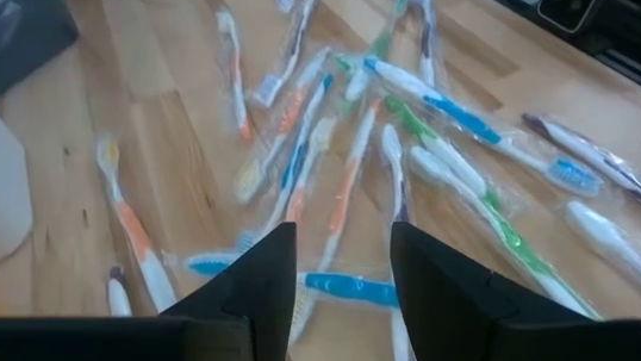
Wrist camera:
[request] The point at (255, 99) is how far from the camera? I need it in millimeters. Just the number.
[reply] 325
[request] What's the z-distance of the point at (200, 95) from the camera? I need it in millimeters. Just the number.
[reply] 336
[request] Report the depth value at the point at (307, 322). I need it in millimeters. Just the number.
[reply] 211
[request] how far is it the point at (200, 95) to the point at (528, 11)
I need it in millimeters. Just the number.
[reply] 314
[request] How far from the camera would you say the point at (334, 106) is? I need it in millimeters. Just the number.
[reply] 300
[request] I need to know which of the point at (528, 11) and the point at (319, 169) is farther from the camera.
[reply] point at (528, 11)
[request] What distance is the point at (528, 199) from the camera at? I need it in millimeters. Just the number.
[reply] 243
